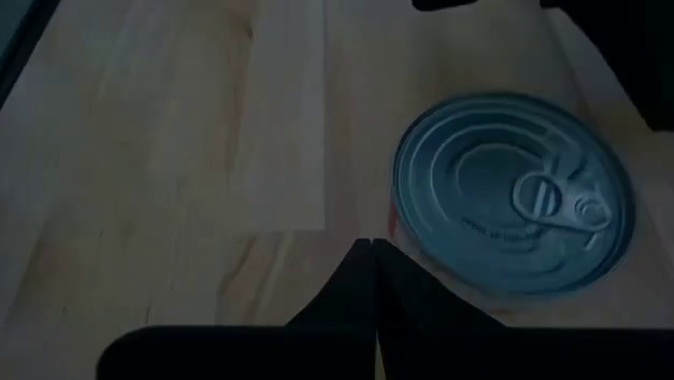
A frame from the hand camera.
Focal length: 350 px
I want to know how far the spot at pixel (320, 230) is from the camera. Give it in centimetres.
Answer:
15.5 cm
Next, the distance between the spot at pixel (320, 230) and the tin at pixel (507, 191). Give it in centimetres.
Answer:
7.7 cm
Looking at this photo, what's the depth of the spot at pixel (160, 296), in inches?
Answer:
5.8 in
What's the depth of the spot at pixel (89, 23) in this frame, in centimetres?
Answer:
24.3 cm
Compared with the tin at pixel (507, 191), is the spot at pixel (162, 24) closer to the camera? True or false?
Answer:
false
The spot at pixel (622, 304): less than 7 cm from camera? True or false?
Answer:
false
